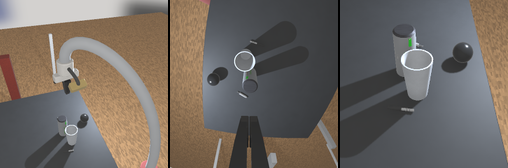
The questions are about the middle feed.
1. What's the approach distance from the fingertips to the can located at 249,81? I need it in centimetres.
25.7
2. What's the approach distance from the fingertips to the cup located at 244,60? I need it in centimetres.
37.5
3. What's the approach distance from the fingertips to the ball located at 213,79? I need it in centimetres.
33.6
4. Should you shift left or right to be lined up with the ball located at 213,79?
left
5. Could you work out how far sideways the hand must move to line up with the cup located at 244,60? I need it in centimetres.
left: 2.0
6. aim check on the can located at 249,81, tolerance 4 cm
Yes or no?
No.
